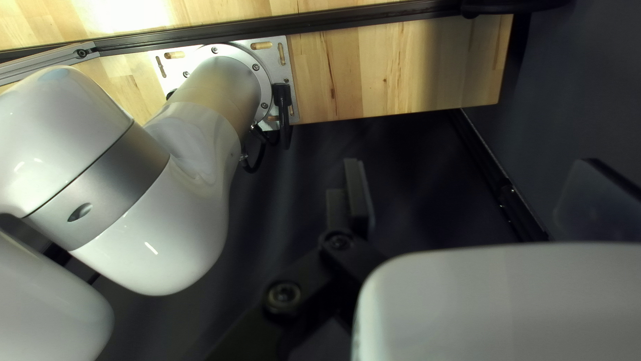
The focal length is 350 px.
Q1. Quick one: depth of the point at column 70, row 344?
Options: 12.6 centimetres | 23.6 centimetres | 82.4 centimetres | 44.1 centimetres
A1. 23.6 centimetres

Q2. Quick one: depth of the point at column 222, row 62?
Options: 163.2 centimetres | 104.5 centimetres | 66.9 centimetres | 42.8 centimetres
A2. 42.8 centimetres

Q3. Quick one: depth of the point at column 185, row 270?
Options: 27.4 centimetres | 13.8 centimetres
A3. 27.4 centimetres

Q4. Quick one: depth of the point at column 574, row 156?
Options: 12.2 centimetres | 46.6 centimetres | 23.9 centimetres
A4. 46.6 centimetres

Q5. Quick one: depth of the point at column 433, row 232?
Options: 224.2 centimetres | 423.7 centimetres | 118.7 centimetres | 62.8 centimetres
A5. 62.8 centimetres

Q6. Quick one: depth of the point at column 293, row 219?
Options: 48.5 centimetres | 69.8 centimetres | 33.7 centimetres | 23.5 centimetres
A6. 69.8 centimetres

